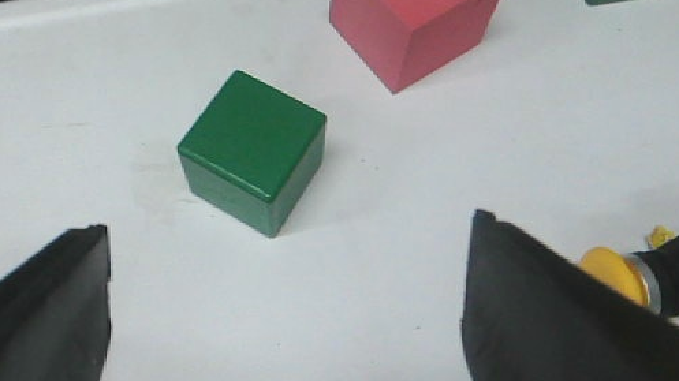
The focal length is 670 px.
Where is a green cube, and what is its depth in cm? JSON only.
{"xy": [252, 153], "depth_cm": 28.4}
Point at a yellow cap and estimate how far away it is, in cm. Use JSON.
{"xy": [601, 262], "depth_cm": 23.7}
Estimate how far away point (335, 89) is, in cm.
35.7
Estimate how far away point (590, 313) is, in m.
0.081
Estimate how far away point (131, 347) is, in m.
0.295
